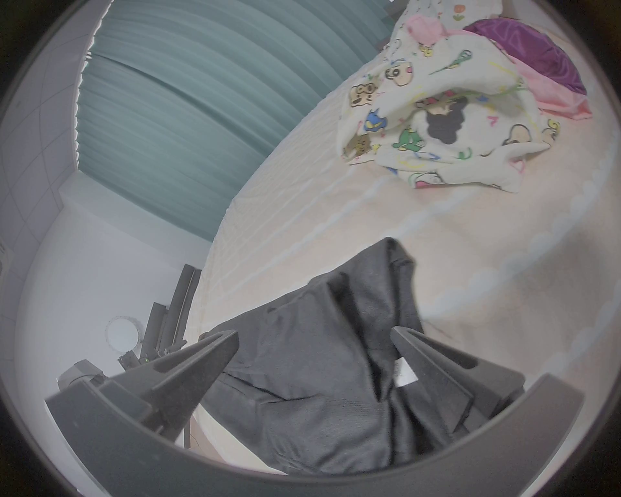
Prompt: What is the distance between the point at (431, 150) and the point at (417, 337), measured point to point (centimetres)? Just the number.
Response: 16.6

Prompt: How far away does the point at (238, 279) sit from the point where this was shot (centimetres)? Just the number.
Response: 41.9

Prompt: how far away is the point at (417, 337) from the camera in this shot
Use centimetres. Just the number.
Response: 6.9

Prompt: The point at (377, 187) vs the point at (431, 150): how much deeper into the scene is the first (centimetres)? Just the number.
Response: 6.8

Prompt: I need the actual distance from the point at (238, 279) to the point at (377, 187), not the on-screen one. Use centimetres. Just the number.
Response: 38.8

Prompt: How far would I have to move to get from the point at (222, 176) to the point at (337, 181) in a straight line (centimetres)? Just the number.
Response: 174.0

